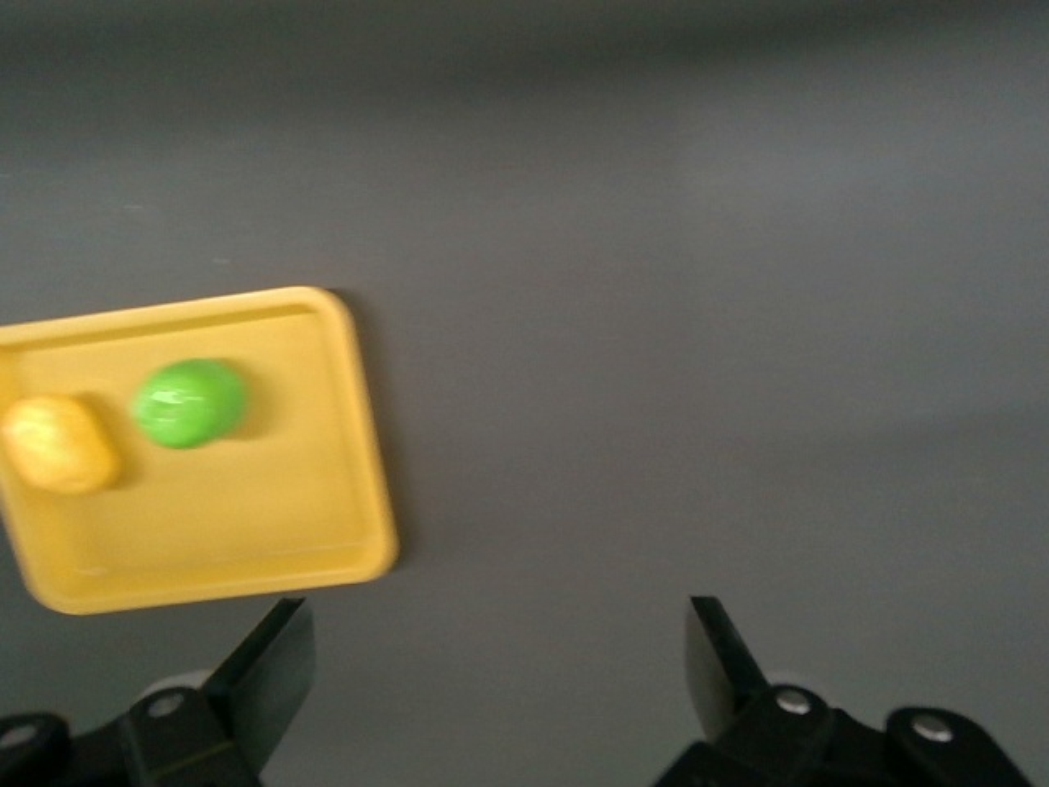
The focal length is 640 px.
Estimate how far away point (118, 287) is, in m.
0.537
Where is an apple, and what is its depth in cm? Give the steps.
Pixel: (187, 402)
Edges: (173, 363), (207, 443)
Span in the image = √((207 − 173)² + (443 − 363)²) = 87 px
Physical span ≈ 7.1 cm
Distance from the camera = focal length × physical span ÷ span in the image = 640 × 7.1 ÷ 87 = 52.2 cm
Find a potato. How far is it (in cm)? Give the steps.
Pixel: (59, 443)
Edges: (43, 395), (76, 493)
Span in the image = √((76 − 43)² + (493 − 395)²) = 103 px
Physical span ≈ 8.6 cm
Distance from the camera = focal length × physical span ÷ span in the image = 640 × 8.6 ÷ 103 = 53.4 cm
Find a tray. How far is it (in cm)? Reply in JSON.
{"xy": [310, 523], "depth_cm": 58.0}
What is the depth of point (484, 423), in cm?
56.2
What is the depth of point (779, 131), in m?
0.512
